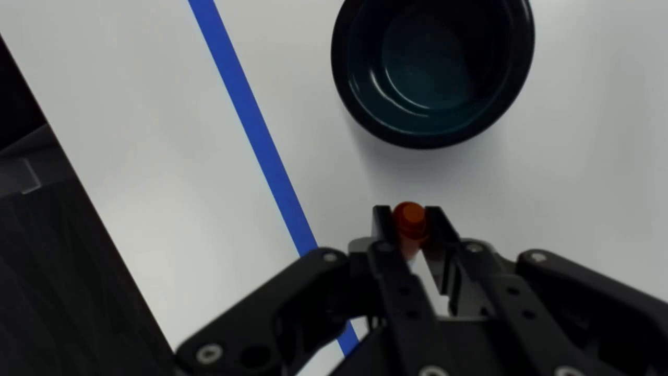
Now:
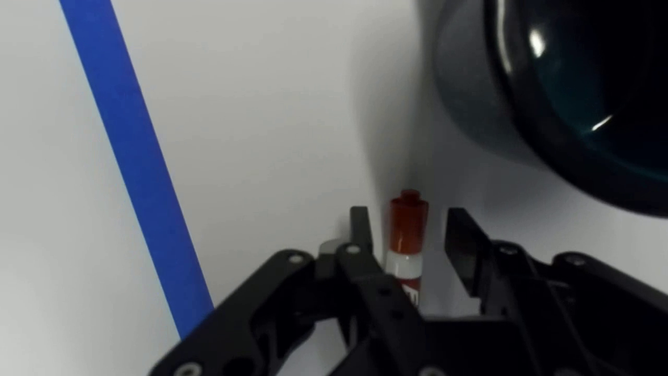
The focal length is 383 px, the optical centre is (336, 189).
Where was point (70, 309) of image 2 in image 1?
[199, 142]
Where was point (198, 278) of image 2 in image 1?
[257, 114]
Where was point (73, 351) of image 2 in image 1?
[204, 167]
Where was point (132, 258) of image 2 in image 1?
[224, 107]
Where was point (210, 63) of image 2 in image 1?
out of view
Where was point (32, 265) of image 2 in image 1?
[178, 118]
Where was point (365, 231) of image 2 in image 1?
on the gripper
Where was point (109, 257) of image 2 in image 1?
[213, 108]
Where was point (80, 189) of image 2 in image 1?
[193, 70]
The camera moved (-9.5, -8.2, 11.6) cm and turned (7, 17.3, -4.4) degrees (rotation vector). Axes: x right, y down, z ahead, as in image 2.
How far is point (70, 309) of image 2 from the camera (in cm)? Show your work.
Same point in image 1: (199, 142)
Lens distortion: small
With the camera's turn undone = (199, 142) rotated by (-7, -17.3, 4.4) degrees = (53, 168)
Disparity in y = 168 - 309 = -141 px
Pixels from centre = 168 - 189 = -21 px
Depth = (focal length × move down - pixels from centre × move ahead) / disparity = (383 × (-8.2) - (-21) × 11.6) / (-141) = (-3140.6 - (-243.6)) / (-141) = -2897 / (-141) = 20.5 cm
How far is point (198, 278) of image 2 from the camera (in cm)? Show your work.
Same point in image 1: (257, 114)
Lens distortion: small
With the camera's turn undone = (257, 114) rotated by (-7, -17.3, 4.4) degrees = (132, 145)
Disparity in y = 145 - 278 = -133 px
Pixels from centre = 145 - 189 = -44 px
Depth = (focal length × move down - pixels from centre × move ahead) / disparity = (383 × (-8.2) - (-44) × 11.6) / (-133) = (-3140.6 - (-510.4)) / (-133) = -2630.2 / (-133) = 19.8 cm
